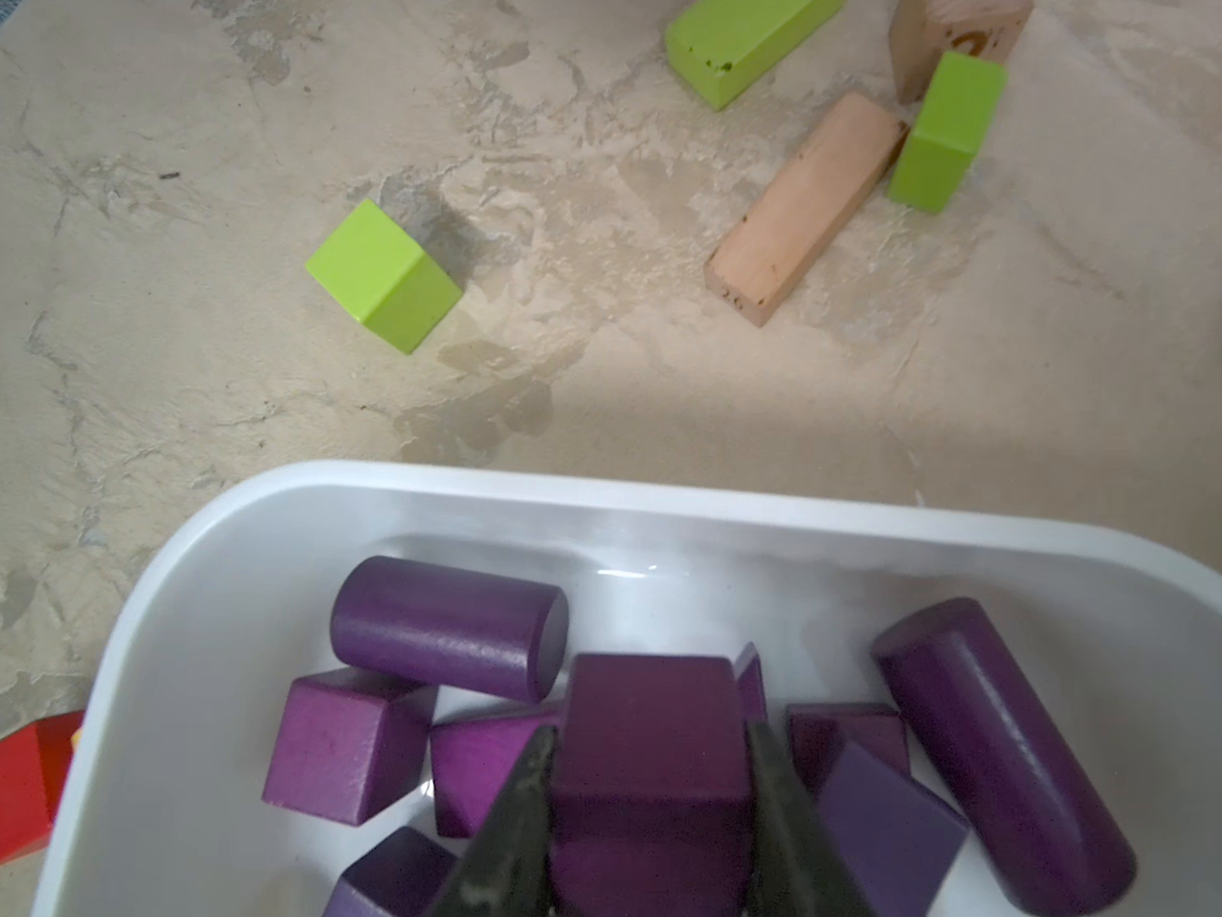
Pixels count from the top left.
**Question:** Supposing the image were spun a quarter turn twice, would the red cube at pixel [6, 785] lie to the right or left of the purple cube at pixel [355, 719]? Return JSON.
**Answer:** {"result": "right"}

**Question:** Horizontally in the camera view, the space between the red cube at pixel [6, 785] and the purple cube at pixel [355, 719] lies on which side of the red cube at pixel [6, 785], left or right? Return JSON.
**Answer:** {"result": "right"}

